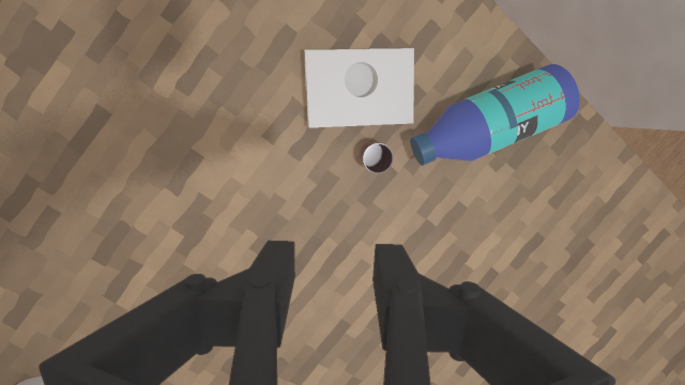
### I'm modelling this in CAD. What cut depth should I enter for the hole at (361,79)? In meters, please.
~0.013 metres

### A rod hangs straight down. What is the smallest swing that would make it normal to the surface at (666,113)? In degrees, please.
~90 deg

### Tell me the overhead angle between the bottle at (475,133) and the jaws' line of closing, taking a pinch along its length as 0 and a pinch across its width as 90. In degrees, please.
~24 deg

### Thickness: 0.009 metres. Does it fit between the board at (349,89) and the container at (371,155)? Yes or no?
yes

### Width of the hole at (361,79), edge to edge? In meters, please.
~0.033 metres

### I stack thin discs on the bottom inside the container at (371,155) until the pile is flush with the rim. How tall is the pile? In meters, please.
~0.029 metres

